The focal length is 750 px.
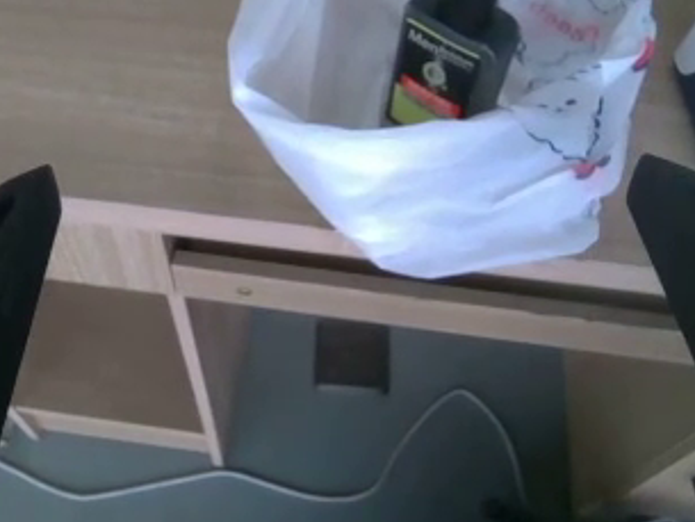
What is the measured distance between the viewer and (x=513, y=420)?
3.790 ft

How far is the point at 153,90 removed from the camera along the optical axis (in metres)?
0.51

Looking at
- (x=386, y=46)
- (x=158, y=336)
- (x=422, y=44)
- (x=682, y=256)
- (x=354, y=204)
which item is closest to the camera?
(x=682, y=256)

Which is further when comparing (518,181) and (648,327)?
(648,327)

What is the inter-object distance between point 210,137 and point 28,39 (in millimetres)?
168

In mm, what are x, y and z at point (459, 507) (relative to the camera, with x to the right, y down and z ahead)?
(151, 342, 1083)

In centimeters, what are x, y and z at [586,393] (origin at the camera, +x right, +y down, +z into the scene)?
(32.6, 18.2, 108.5)

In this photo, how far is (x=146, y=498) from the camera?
105.6 cm

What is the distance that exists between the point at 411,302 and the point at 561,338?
0.396 ft

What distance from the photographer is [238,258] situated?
1.843ft

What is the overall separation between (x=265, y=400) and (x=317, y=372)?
0.09 m

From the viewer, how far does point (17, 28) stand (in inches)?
20.79

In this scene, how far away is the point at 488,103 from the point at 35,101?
302 millimetres

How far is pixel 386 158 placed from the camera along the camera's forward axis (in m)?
0.38

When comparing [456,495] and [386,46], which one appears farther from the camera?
[456,495]

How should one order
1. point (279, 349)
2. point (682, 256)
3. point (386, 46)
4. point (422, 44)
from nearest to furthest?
1. point (682, 256)
2. point (422, 44)
3. point (386, 46)
4. point (279, 349)

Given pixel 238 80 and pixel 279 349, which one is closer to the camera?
pixel 238 80

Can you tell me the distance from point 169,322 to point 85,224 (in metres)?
0.59

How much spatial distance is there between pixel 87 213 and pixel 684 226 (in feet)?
1.33

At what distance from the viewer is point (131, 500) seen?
105.5 centimetres

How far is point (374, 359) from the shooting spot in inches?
46.33

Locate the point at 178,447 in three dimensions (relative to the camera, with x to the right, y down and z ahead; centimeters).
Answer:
(-24.9, 27.4, 109.4)

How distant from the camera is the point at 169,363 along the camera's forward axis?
40.05 inches
